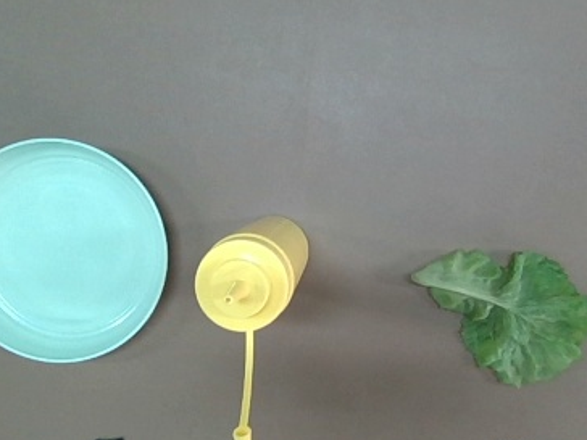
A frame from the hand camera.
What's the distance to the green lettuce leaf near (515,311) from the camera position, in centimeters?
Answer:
53 cm
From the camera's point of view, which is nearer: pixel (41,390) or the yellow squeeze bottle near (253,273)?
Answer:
the yellow squeeze bottle near (253,273)
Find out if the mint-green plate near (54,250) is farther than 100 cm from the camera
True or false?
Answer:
false
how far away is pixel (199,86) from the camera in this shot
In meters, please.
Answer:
0.57 m
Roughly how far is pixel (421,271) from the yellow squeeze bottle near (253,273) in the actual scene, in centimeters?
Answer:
20 cm
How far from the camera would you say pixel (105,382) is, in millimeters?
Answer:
599 mm
